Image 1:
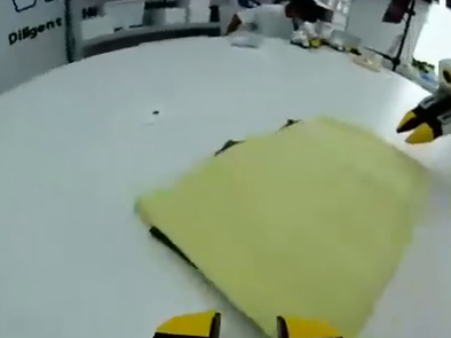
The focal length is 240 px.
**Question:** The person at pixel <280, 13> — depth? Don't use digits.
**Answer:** One hundred fifty-one centimetres.

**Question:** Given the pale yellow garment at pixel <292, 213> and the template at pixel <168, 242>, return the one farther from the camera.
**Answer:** The pale yellow garment.

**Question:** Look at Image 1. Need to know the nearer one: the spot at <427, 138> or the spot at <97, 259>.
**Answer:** The spot at <97, 259>.

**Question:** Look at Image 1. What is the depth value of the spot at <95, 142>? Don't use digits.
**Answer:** Twenty-eight centimetres.

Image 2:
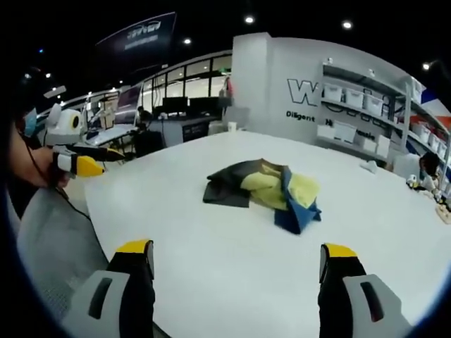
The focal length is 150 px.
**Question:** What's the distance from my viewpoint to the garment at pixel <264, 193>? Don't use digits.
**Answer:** Thirty-four centimetres.

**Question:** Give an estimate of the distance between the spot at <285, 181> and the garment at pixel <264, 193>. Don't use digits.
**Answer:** Six centimetres.

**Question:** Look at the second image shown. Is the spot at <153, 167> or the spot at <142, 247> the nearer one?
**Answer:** The spot at <142, 247>.

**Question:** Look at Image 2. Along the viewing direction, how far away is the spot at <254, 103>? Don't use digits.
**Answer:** Two hundred forty-nine centimetres.

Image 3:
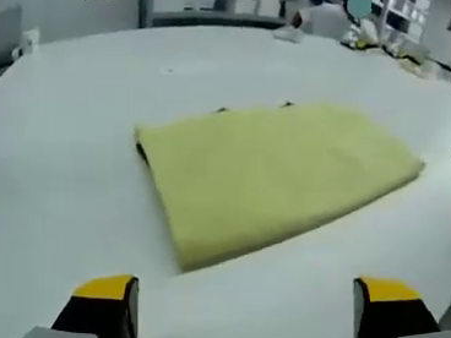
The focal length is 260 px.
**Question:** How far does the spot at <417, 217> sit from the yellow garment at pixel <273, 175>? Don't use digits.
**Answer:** Eighteen centimetres.

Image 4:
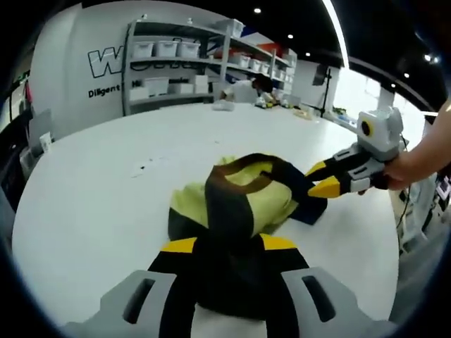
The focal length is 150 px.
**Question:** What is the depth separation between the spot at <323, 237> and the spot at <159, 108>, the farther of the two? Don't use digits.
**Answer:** One hundred ninety-one centimetres.

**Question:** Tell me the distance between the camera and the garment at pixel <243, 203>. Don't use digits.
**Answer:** Sixteen centimetres.

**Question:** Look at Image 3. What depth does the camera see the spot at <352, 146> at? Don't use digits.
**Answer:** Thirty-five centimetres.

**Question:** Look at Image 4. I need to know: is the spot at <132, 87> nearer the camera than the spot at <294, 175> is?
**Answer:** No.

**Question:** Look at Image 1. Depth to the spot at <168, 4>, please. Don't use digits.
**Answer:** Two hundred twenty-two centimetres.

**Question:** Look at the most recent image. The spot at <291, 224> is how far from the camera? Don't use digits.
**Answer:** Twenty-one centimetres.

